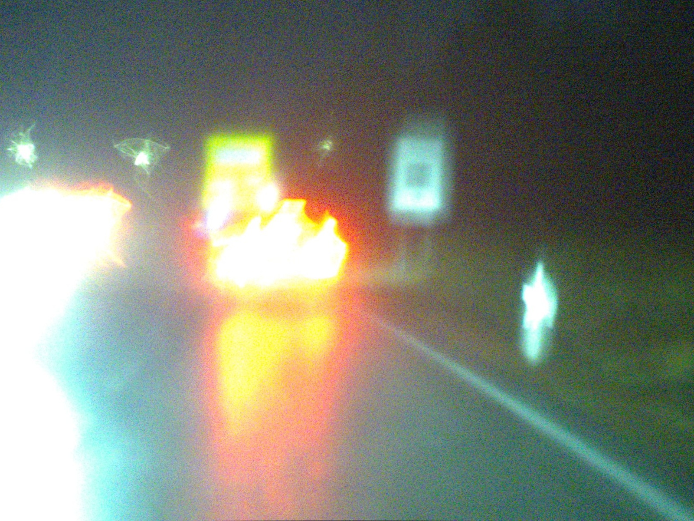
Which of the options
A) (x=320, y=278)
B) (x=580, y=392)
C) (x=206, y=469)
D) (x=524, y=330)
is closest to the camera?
(x=206, y=469)

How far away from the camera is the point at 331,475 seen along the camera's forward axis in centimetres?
914

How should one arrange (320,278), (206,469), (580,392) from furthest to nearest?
(320,278)
(580,392)
(206,469)

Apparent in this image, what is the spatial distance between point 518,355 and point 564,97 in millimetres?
20272

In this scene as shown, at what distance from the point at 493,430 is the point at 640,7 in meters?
18.3

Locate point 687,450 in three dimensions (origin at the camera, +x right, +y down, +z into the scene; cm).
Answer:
(235, 130, 1028)

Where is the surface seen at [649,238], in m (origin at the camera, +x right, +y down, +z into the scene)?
(6.14, -0.45, 30.22)

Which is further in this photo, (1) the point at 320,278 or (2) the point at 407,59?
(2) the point at 407,59

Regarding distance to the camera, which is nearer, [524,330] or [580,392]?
[580,392]

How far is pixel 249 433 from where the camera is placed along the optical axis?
1125cm

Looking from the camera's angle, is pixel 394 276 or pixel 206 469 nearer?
pixel 206 469

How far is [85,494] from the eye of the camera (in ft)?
27.6

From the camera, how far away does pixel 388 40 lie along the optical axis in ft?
118

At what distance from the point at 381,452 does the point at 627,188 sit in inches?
874

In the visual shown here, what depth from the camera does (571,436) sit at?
35.7 ft

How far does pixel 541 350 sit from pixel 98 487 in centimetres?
923

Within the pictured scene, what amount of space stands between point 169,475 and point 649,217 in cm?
2201

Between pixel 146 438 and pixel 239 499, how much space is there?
2.72 m

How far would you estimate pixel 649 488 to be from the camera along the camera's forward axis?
8799 millimetres

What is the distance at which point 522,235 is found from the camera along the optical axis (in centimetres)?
4060

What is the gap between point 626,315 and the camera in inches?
933

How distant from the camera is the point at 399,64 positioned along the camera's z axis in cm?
3584

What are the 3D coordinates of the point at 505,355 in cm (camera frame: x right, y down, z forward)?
(191, 113, 1784)
